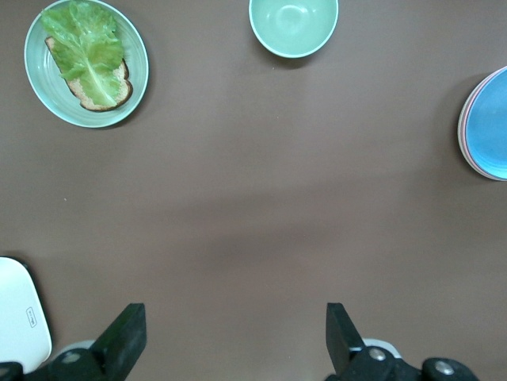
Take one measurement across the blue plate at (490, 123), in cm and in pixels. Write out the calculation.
True span: about 14.9 cm
Opposite edges: (486, 84), (486, 173)
Span in pixels = 173 - 84 = 89 px
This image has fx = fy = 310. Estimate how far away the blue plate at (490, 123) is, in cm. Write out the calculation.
Distance from the camera = focal length * true span / span in pixels = 310 * 14.9 / 89 = 51.9 cm
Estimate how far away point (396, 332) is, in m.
0.621
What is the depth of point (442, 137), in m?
0.548
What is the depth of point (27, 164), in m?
0.554
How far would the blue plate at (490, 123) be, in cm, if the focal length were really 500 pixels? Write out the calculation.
Distance from the camera = focal length * true span / span in pixels = 500 * 14.9 / 89 = 83.7 cm
